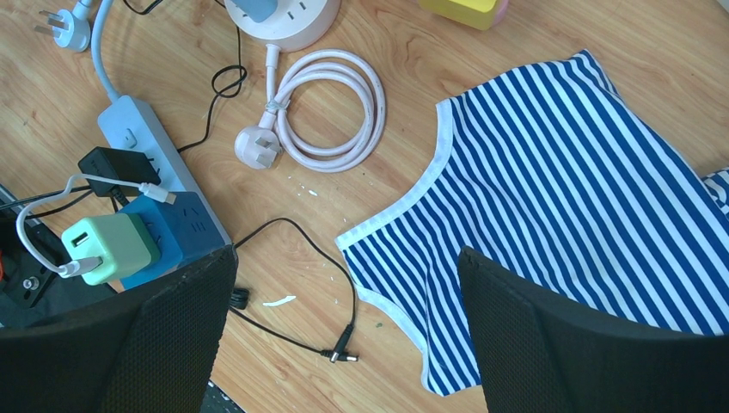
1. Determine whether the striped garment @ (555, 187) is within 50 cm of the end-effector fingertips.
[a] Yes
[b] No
[a]
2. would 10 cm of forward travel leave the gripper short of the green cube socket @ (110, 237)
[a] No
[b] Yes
[a]
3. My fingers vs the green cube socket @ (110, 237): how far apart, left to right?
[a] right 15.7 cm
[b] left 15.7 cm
[b]
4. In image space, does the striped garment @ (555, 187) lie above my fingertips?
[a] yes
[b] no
[a]
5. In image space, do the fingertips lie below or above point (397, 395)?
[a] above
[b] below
[a]
